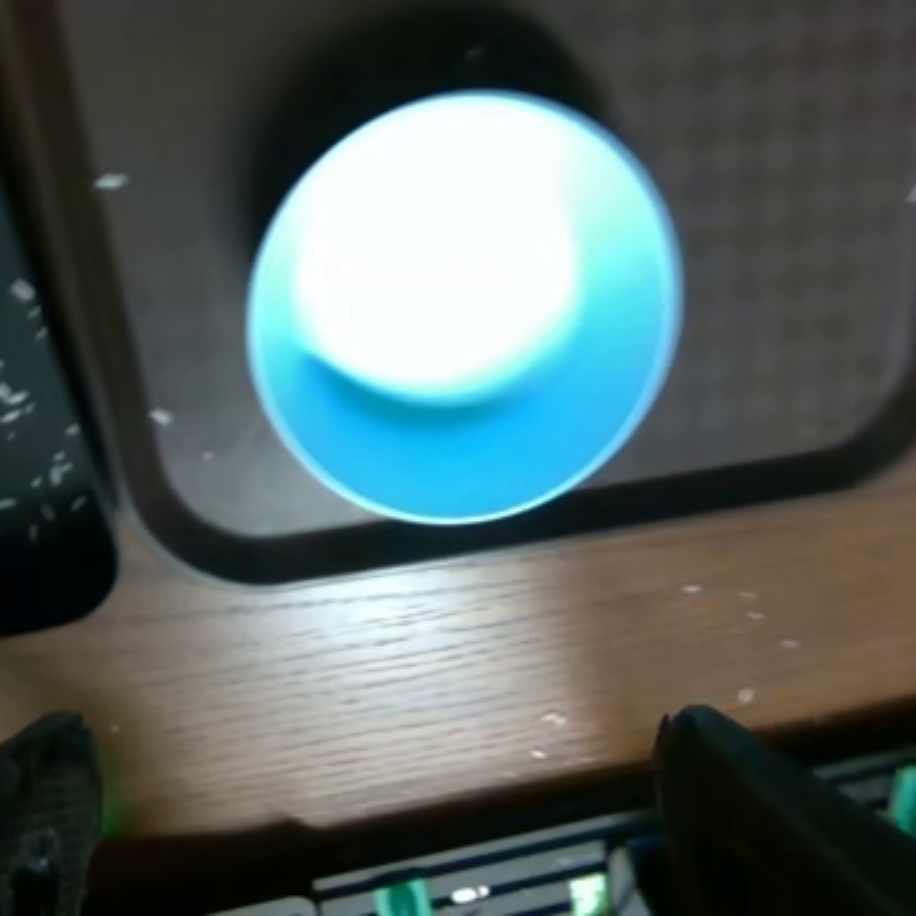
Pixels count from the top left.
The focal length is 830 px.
Input: Distance, please: fingertips to the light blue cup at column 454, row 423. Reply in plain English.
Output: Approximately 0.192 meters.
